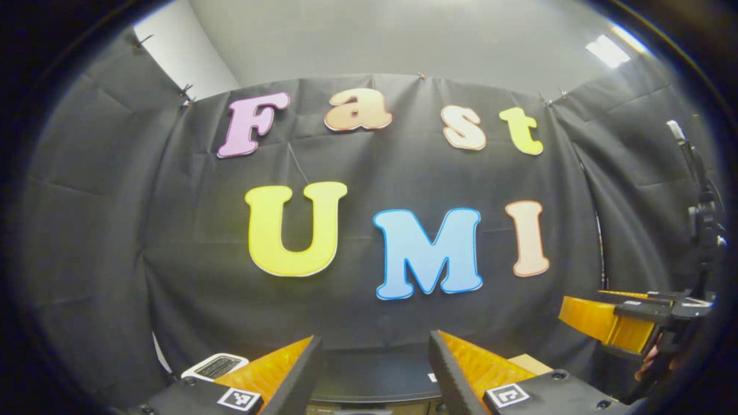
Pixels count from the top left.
Let me know the depth of the point at <503, 205>. Answer: About 29.9 in
Is the point at <420, 146> farther from the camera than the point at <351, 305>, or is it the other way around? Answer: The point at <420, 146>
Compute the depth of the point at <325, 327> in camera coordinates. Answer: About 26.0 in
